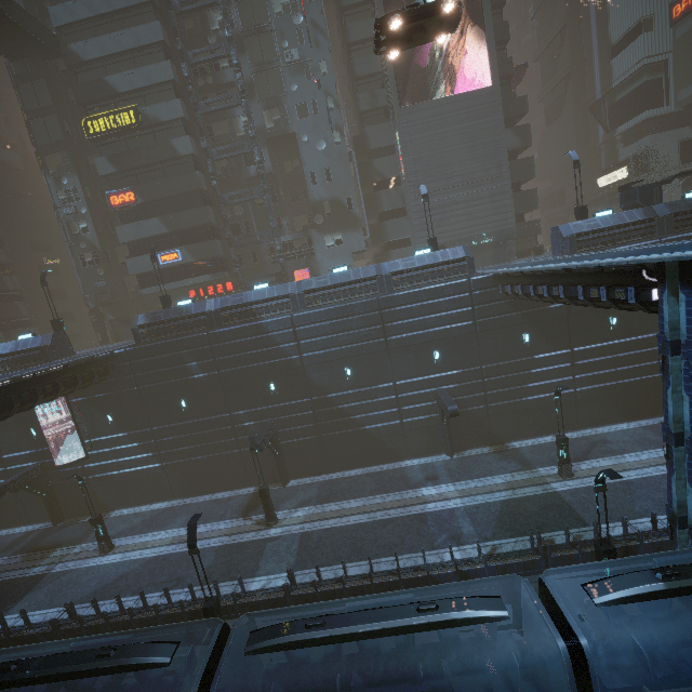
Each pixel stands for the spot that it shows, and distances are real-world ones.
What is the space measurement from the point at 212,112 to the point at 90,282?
2029cm

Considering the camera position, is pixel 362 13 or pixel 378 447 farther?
pixel 362 13

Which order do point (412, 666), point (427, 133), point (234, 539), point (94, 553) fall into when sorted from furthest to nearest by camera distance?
point (427, 133)
point (94, 553)
point (234, 539)
point (412, 666)

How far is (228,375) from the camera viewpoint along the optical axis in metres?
24.3

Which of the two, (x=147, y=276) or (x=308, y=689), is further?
(x=147, y=276)

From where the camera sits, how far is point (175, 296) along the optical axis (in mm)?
36094

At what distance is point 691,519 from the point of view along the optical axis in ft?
35.7

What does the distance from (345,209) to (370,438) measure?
2210cm

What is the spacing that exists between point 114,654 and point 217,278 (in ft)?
93.2

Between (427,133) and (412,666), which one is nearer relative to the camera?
(412,666)

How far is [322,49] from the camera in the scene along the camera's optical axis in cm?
3156

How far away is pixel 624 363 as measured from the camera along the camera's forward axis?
23.2m

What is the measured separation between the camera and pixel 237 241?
33000 mm

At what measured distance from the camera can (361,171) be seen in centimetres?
3472

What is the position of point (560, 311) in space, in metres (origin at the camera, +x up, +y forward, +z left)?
(2.24, 22.72, -14.09)

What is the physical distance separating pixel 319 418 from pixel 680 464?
1854 cm

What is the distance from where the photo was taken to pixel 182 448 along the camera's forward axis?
25.4 m

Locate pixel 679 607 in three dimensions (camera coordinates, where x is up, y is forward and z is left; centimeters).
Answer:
(-908, 1203, -1160)

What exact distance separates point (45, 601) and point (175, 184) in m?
31.0

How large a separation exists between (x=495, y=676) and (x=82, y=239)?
43026 mm

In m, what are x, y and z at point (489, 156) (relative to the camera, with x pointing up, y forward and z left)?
(17.19, 31.34, -12.98)

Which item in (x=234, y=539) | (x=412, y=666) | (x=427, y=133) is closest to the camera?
(x=412, y=666)

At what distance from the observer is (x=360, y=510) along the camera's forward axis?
67.5 feet
